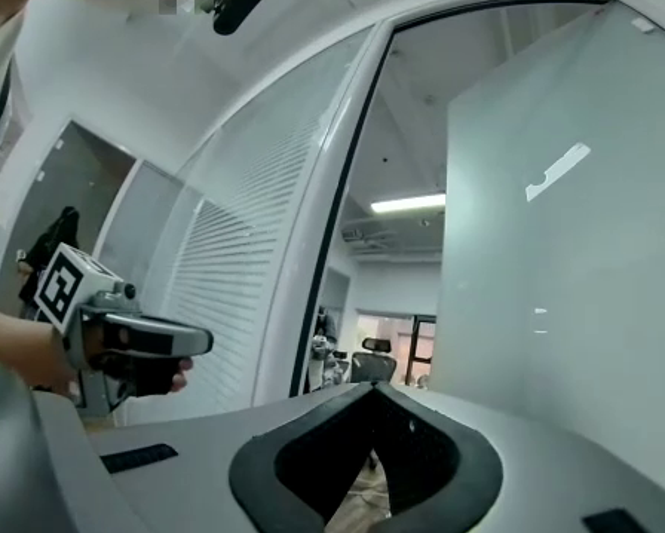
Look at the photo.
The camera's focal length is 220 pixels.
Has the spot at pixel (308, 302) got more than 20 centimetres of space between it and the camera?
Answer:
Yes
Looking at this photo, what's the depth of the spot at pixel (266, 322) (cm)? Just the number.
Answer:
34.3
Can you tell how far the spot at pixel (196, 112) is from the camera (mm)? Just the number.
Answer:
1935
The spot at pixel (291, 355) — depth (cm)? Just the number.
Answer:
33.0
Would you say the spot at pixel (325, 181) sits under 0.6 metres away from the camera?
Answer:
Yes
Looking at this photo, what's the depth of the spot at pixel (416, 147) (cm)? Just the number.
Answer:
225.2
